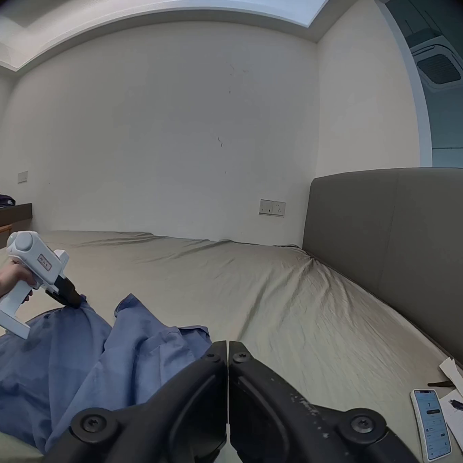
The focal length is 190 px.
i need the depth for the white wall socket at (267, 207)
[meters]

about 1.243m

